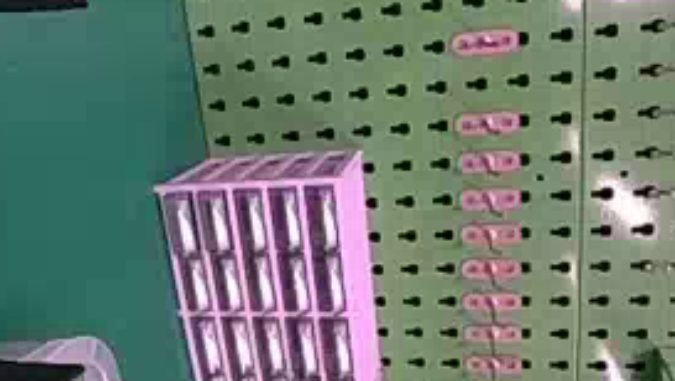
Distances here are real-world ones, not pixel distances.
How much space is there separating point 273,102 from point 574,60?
15.03 inches

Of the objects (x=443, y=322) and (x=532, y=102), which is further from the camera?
(x=443, y=322)

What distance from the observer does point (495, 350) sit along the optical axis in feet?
2.507

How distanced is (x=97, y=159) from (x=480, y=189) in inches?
18.20

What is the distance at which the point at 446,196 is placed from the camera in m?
0.743

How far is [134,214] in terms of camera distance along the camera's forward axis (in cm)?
58.2

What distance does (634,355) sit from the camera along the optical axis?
2.393 feet

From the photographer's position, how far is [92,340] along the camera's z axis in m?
0.302

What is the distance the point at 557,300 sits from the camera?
743 mm

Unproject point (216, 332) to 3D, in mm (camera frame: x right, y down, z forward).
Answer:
(-150, 176, 661)

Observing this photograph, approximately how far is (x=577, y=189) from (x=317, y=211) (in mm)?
337

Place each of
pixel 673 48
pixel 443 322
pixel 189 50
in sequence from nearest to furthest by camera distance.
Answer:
pixel 673 48, pixel 189 50, pixel 443 322

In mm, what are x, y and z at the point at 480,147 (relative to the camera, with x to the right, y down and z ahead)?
(184, -56, 687)

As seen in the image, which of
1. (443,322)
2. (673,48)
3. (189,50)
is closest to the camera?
(673,48)

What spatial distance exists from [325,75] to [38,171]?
37.1 cm

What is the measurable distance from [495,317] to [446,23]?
0.405 meters

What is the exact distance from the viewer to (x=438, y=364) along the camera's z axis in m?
0.788

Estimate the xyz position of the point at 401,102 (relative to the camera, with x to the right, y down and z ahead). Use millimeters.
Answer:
(83, -113, 689)

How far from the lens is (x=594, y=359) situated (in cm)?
74.1

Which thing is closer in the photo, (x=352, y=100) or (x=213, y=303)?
(x=213, y=303)

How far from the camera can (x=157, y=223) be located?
2.053ft

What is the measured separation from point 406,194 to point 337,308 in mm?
194
